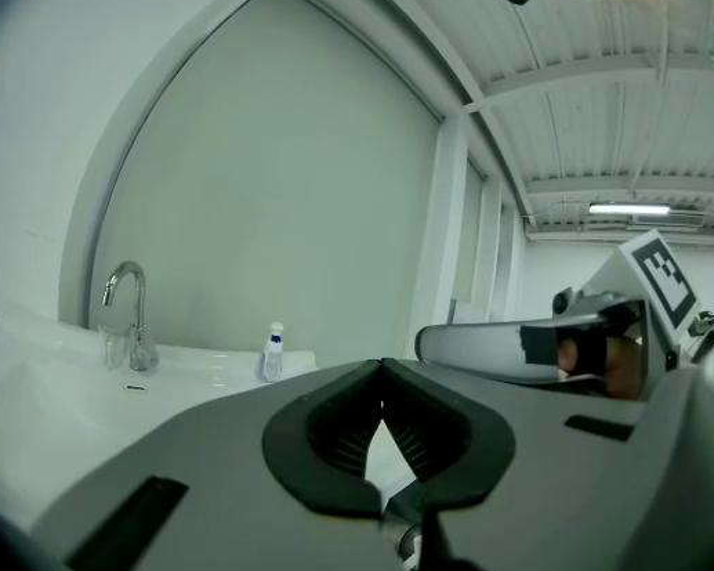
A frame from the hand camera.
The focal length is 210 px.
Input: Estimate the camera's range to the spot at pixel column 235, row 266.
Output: 65.4 centimetres
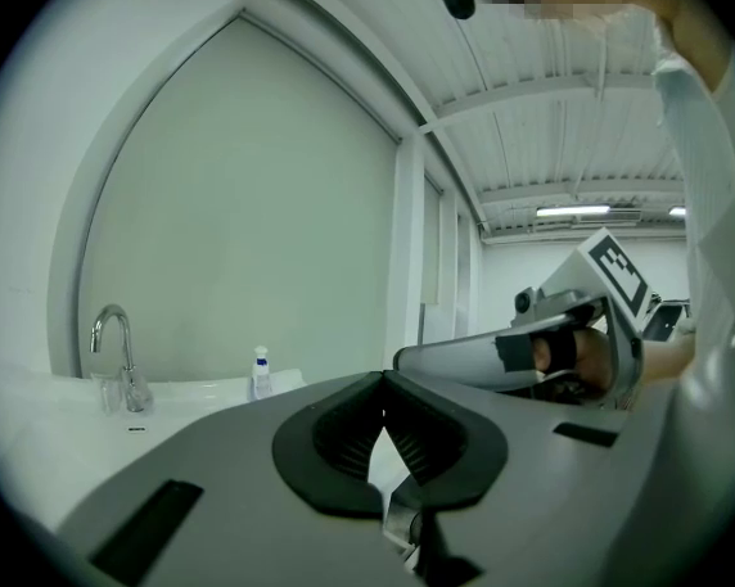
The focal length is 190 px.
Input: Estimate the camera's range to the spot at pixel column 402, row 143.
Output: 137.5 centimetres
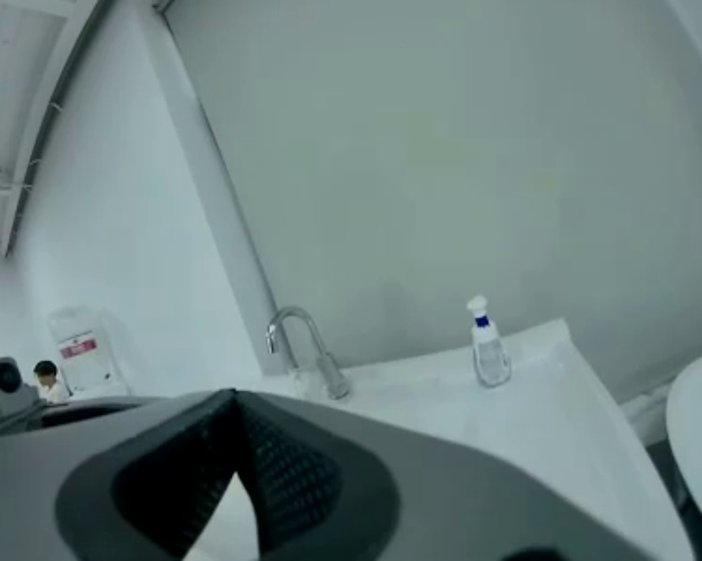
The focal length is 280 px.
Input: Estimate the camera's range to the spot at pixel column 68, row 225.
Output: 105.5 centimetres
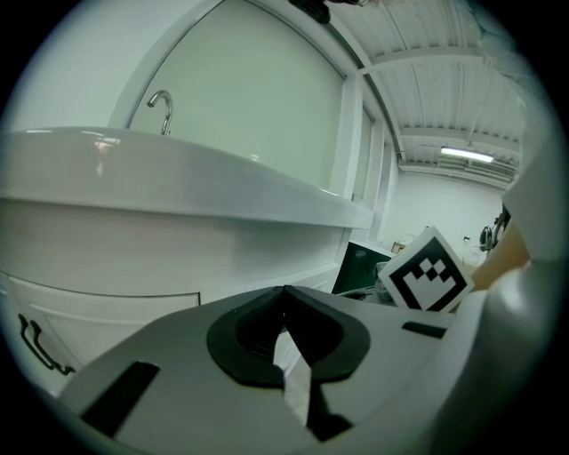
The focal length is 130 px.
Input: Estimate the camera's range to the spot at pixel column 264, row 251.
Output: 16.8 centimetres
